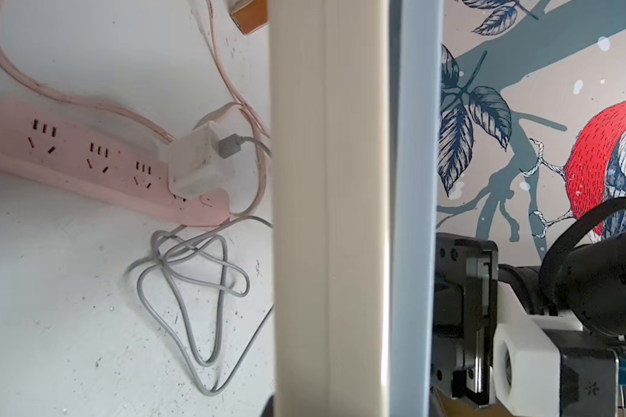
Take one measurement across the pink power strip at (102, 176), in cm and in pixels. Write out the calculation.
Physical size ≈ 4.9 cm
Edges: (95, 198), (116, 140)
Apparent size = √((116 - 95)² + (198 - 140)²) = 62 px
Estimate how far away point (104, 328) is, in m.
0.32
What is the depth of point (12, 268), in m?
0.27
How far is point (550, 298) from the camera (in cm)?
28.5
